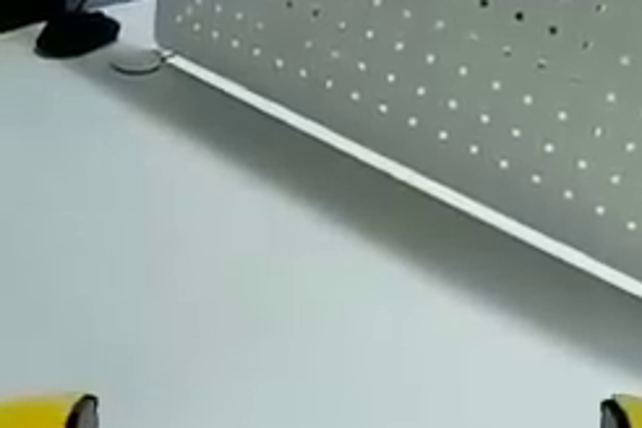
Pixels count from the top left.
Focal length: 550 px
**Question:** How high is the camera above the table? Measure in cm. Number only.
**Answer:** 22.9

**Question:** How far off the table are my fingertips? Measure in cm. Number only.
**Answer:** 12.1

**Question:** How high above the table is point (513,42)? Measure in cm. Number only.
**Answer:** 13.6

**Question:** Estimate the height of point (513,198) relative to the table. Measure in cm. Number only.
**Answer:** 2.7

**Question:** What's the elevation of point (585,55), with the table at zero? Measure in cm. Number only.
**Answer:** 14.7

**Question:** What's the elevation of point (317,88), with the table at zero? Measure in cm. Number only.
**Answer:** 4.3

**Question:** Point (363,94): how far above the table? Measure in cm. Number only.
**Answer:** 5.4

